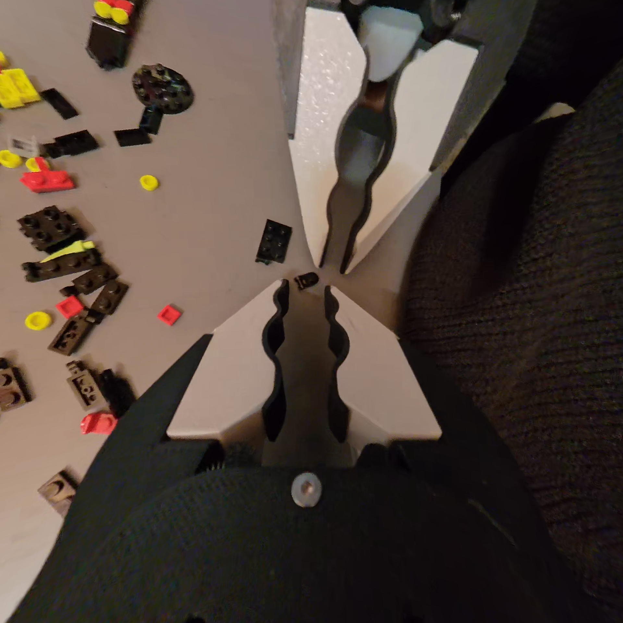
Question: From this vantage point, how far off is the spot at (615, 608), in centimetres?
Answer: About 10.8 cm from the camera.

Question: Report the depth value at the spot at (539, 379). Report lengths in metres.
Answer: The camera is 0.118 m from the spot at (539, 379).

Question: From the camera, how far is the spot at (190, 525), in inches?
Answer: I'd estimate 1.8 in.

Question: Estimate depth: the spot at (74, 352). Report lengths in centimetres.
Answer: That's 11.7 cm.

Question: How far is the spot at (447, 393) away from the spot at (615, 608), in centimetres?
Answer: Around 13.7 cm.

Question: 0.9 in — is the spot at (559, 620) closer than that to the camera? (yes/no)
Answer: No

